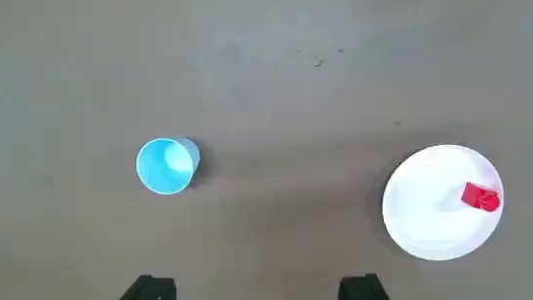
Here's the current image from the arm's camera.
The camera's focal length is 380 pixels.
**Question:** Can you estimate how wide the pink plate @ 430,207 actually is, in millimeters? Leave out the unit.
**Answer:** 181

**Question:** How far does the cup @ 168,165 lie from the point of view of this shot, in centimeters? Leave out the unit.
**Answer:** 56.5

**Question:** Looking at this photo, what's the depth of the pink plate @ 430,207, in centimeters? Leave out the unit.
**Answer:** 58.4

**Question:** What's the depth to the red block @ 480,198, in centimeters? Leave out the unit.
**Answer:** 56.9

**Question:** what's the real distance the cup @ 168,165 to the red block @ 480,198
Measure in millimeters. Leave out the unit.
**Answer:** 468

